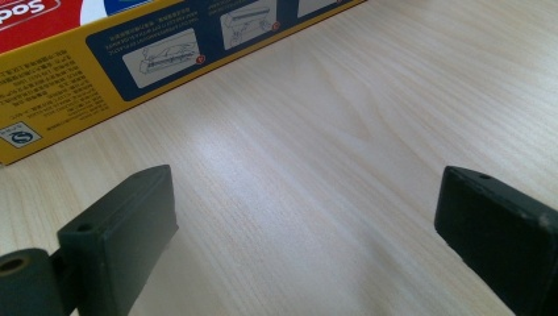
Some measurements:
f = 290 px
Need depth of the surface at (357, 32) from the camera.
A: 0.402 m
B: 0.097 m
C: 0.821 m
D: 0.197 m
D
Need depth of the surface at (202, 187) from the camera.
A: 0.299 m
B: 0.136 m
B
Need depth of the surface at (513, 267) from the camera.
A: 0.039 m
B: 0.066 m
B
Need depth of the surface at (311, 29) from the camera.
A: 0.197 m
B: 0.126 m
A
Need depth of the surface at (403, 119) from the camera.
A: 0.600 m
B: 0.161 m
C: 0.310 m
B
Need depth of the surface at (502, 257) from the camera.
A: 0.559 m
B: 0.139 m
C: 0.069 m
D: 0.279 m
C
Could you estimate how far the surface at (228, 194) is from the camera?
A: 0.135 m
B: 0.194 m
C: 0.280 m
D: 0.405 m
A
